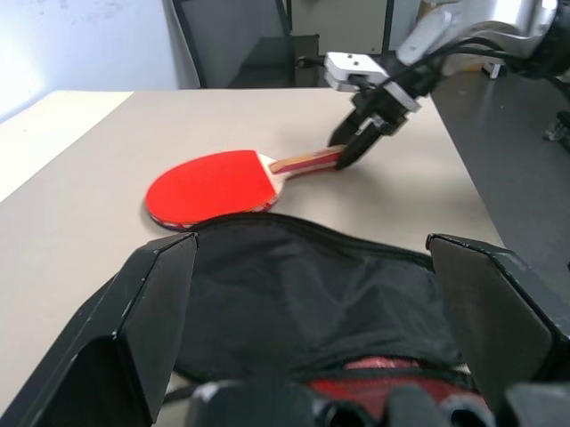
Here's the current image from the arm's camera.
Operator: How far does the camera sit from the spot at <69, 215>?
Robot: About 404 millimetres.
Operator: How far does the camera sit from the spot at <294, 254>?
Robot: About 320 millimetres.
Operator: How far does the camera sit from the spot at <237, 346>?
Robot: About 263 millimetres.
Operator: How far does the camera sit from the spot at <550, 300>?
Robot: About 63 millimetres.
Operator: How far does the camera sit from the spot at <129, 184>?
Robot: About 446 millimetres.
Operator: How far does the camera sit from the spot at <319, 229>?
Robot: About 341 millimetres.
